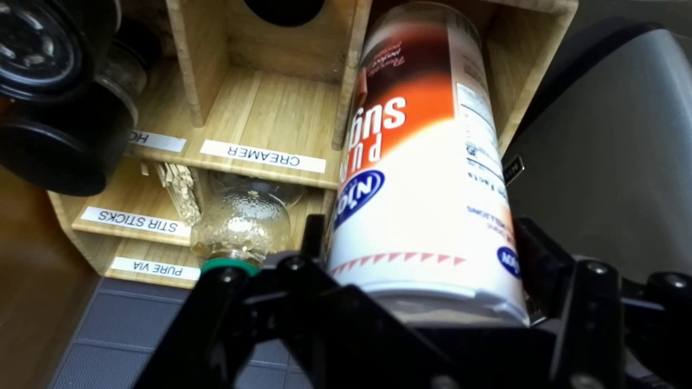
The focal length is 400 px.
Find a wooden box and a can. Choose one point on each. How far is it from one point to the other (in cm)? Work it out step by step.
Wooden box: pixel (244, 101), depth ≈ 29.7 cm
Can: pixel (424, 250), depth ≈ 12.8 cm
Difference in the image plane ≈ 13.4 cm
Depth difference = 29.7 − 12.8 = 16.9 cm
Total distance = √(difference in the image plane² + depth difference²) = √(13.4² + 16.9²) = 21.6 cm
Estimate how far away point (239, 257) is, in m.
0.250
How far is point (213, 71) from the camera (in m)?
0.278
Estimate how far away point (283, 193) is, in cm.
28.9
